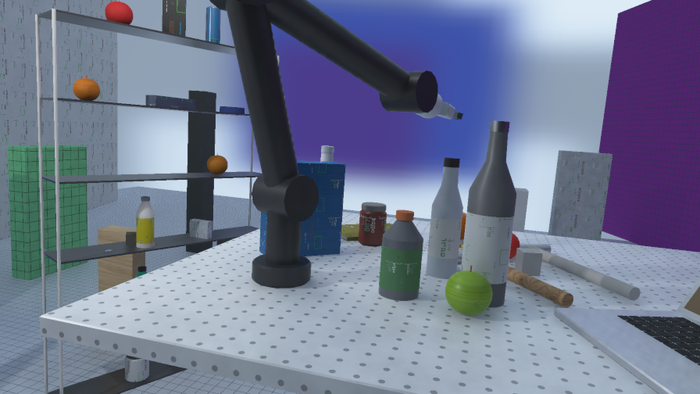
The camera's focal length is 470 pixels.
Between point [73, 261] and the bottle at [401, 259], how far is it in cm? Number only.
118.6
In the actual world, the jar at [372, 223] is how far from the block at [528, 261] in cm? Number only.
35.4
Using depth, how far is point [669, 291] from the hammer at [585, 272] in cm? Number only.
15.6
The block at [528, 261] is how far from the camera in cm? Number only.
96.4
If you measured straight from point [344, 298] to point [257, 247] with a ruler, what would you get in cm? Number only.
34.8
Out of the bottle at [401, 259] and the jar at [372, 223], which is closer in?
bottle
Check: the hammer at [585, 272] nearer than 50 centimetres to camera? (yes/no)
no
